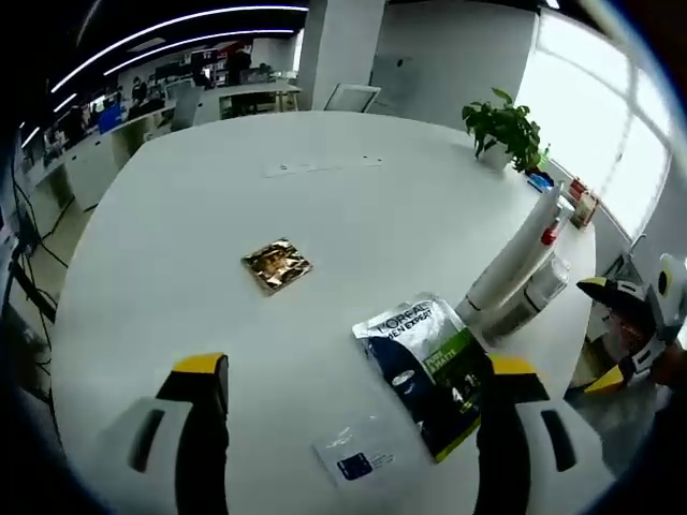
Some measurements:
**What's the depth to the white tube @ (515,258)? Reply in plain English.**
It's about 0.15 meters away.

**Does the potted plant @ (505,129) or the white round table @ (215,215) sit farther from the camera? Reply in plain English.**
The potted plant is the more distant one.

**So which is further, the gold foil packet @ (276,264) or the spot at pixel (279,439)? Reply in plain English.**
The farther one is the gold foil packet @ (276,264).

**What's the camera's distance to the spot at pixel (442,294)? Reply in plain English.**
0.26 meters.

**Estimate depth: the spot at pixel (232,191). Reply in plain English.**
It's 0.34 meters away.

